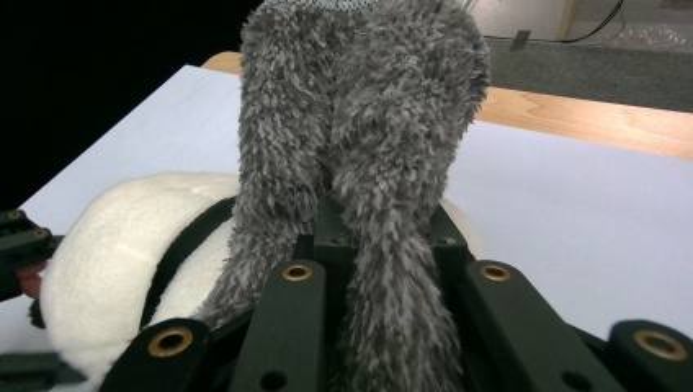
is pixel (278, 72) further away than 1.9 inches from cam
Yes.
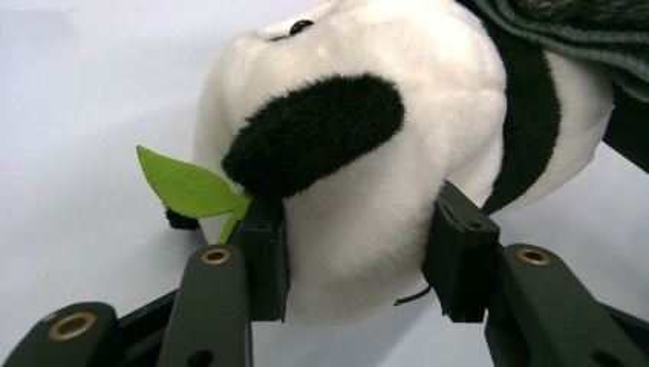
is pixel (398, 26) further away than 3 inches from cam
Yes.
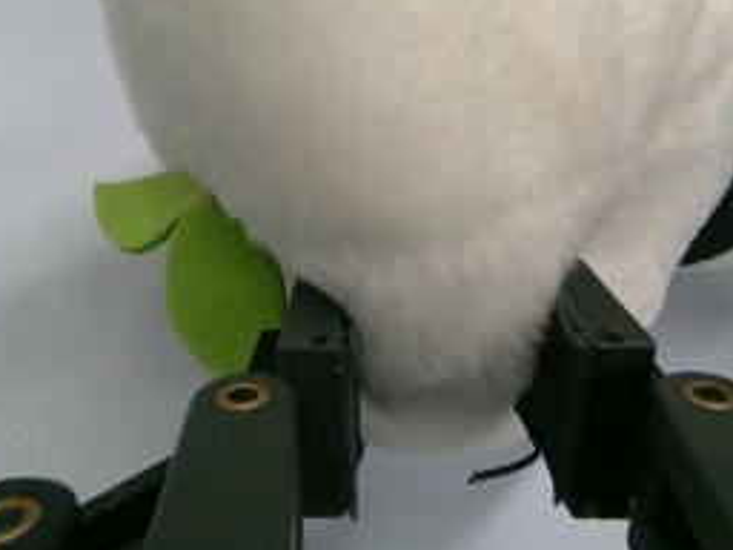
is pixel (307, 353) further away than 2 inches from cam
Yes.
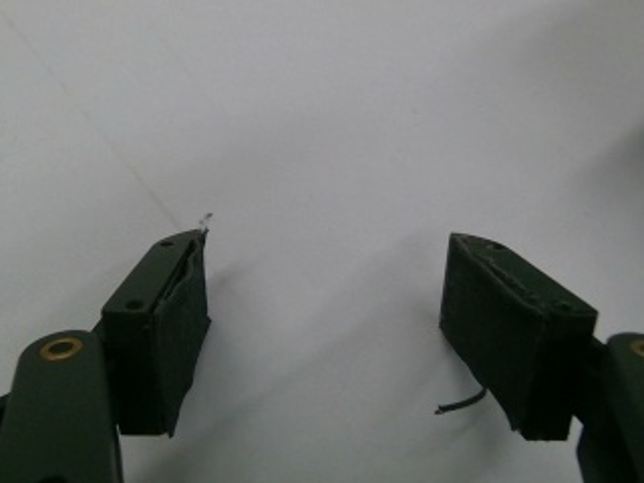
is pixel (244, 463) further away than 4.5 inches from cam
No.
